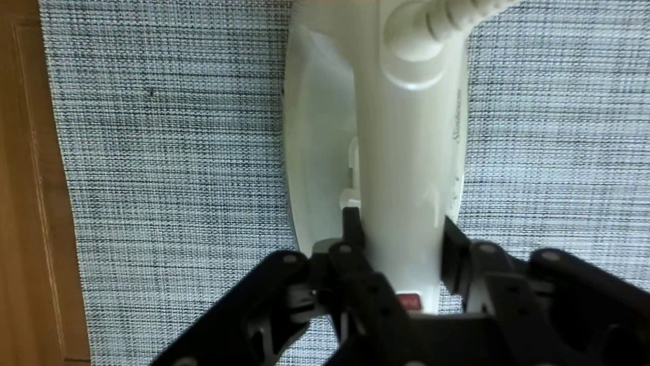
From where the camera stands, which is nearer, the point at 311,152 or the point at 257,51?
the point at 311,152

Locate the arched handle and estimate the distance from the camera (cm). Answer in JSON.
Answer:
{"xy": [405, 127], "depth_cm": 12.1}

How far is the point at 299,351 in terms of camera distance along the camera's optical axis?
29.8cm

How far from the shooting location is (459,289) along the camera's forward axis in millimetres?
140

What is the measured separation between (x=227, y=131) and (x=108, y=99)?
0.279 feet

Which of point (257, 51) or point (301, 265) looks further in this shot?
point (257, 51)

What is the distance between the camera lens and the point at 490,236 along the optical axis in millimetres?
277

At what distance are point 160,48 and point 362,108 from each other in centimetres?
18.7

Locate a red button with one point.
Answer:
(409, 301)

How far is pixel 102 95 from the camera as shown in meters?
0.259

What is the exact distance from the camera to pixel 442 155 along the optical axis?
0.424 ft

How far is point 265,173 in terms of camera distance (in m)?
0.268

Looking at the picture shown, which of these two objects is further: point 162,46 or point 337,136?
point 162,46

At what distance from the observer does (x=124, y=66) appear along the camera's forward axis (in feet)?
0.832

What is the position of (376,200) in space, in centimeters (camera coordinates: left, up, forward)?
(-1.8, -0.5, 13.4)

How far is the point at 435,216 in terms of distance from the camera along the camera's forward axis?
0.453 feet

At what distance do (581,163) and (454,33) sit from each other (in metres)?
0.221

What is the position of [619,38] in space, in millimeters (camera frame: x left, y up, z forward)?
(-192, 97, 245)

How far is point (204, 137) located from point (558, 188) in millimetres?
256
